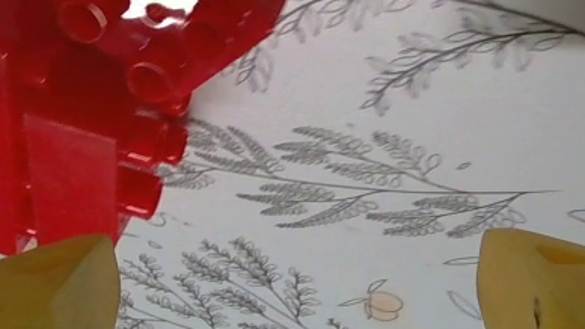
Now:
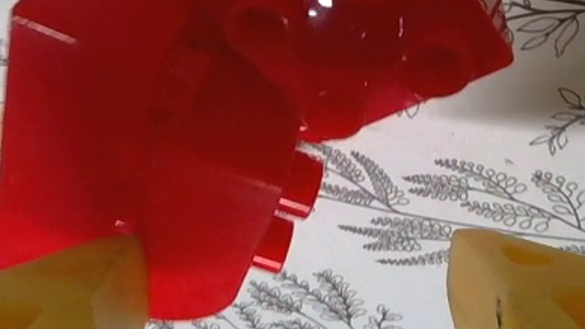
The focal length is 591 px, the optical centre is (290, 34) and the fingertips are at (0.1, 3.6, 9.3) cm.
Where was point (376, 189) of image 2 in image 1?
[256, 159]
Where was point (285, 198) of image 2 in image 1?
[136, 153]
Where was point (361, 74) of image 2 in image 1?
[166, 48]
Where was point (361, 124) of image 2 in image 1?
[181, 89]
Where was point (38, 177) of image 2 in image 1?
out of view
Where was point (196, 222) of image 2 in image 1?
[66, 176]
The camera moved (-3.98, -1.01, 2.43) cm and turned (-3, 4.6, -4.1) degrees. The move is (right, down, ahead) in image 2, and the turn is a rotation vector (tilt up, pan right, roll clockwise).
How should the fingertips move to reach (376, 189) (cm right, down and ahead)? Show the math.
Match in image 1: (256, 159)
Lens distortion: small
Corrected for the turn = (256, 159) rotated by (3, -4.6, 4.1) degrees = (201, 123)
Parallax in x = 201 - 376 = -175 px
Pixels from centre = 201 - 290 = -89 px
Depth = (focal length * move right - pixels from centre * move ahead) / parallax = (591 * (-3.98) - (-89) * 2.43) / (-175) = (-2352.18 - (-216.27)) / (-175) = -2135.91 / (-175) = 12.2 cm
Right of the camera = (x - centre x) * depth / focal length = (376 - 290) * 12.2 / 591 = 1.8 cm
Down from the camera = (y - centre y) * depth / focal length = (189 - 34) * 12.2 / 591 = 3.2 cm
Offset = (right, down, depth) - fingertips = (1.8, 3.2, 12.2) - (0.1, 3.6, 9.3) = (1.7, -0.4, 2.9) cm
Between the fingers? no
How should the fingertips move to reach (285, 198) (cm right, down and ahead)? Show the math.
Match in image 1: (136, 153)
Lens distortion: small
Corrected for the turn = (136, 153) rotated by (3, -4.6, 4.1) degrees = (79, 111)
Parallax in x = 79 - 285 = -206 px
Pixels from centre = 79 - 290 = -211 px
Depth = (focal length * move right - pixels from centre * move ahead) / parallax = (591 * (-3.98) - (-211) * 2.43) / (-206) = (-2352.18 - (-512.73)) / (-206) = -1839.45 / (-206) = 8.9 cm
Right of the camera = (x - centre x) * depth / focal length = (285 - 290) * 8.9 / 591 = -0.1 cm
Down from the camera = (y - centre y) * depth / focal length = (198 - 34) * 8.9 / 591 = 2.5 cm
Offset = (right, down, depth) - fingertips = (-0.1, 2.5, 8.9) - (0.1, 3.6, 9.3) = (-0.2, -1.1, -0.4) cm
Between the fingers? maybe
